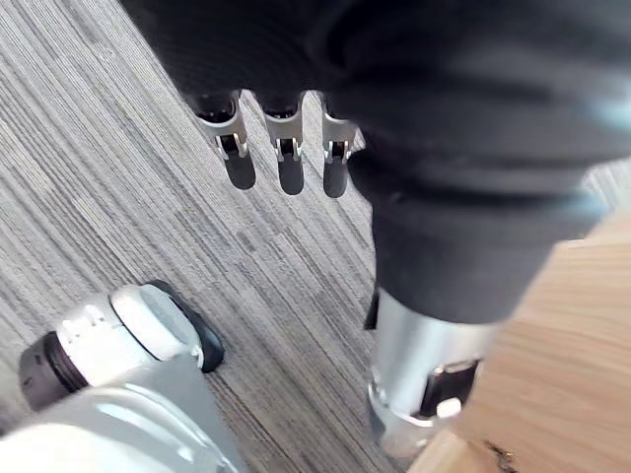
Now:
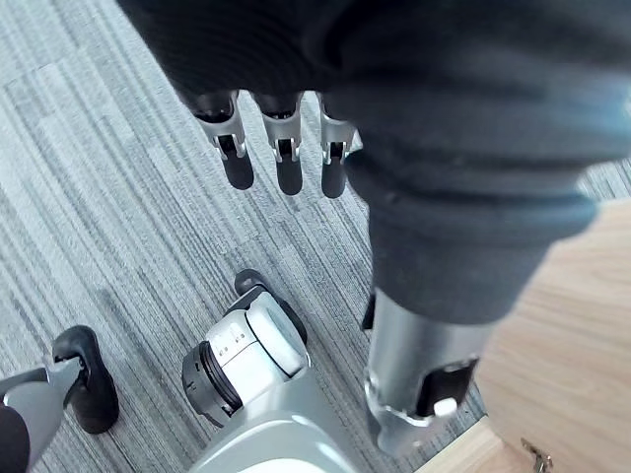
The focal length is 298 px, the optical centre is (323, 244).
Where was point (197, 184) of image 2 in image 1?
[142, 236]
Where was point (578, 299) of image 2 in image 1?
[526, 325]
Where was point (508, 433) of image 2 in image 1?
[471, 435]
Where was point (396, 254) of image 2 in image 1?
on the gripper
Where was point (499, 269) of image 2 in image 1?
on the gripper
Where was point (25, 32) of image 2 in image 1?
out of view
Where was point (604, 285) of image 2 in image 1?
[548, 314]
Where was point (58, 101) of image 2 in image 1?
out of view
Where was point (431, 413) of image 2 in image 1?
on the gripper
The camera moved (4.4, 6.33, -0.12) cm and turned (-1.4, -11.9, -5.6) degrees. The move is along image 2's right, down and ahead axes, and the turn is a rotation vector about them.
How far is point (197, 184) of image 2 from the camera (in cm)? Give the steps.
In image 1: (142, 236)
Lens distortion: small
With the camera's turn undone = (142, 236) rotated by (1.4, 11.9, 5.6) degrees = (220, 217)
Shift in y = 217 - 184 = 33 px
Pixels from centre = 217 - 244 = -27 px
Depth = (focal length * move down - pixels from centre * move ahead) / shift = (298 * 6.33 - (-27) * (-0.12)) / 33 = (1886.34 - 3.24) / 33 = 1883.1 / 33 = 57.1 cm
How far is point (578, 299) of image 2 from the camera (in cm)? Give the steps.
In image 1: (526, 325)
Lens distortion: small
With the camera's turn undone = (526, 325) rotated by (1.4, 11.9, 5.6) degrees = (620, 358)
Shift in y = 358 - 299 = 59 px
Pixels from centre = 358 - 244 = 114 px
Depth = (focal length * move down - pixels from centre * move ahead) / shift = (298 * 6.33 - 114 * (-0.12)) / 59 = (1886.34 - (-13.68)) / 59 = 1900.02 / 59 = 32.2 cm
